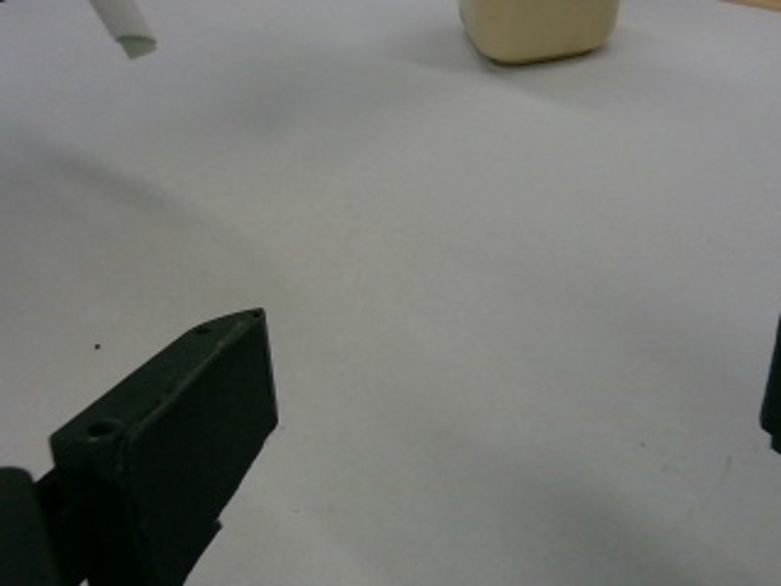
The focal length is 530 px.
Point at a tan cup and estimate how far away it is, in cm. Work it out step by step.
Location: (523, 30)
Edge pixels: (467, 31), (611, 31)
Apparent size = 611 − 467 = 144 px
Actual size ≈ 8.1 cm
Distance from the camera = focal length × actual size ÷ apparent size = 530 × 8.1 ÷ 144 = 29.8 cm
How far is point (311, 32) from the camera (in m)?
0.36
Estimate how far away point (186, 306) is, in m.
0.19
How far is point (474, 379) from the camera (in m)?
0.16
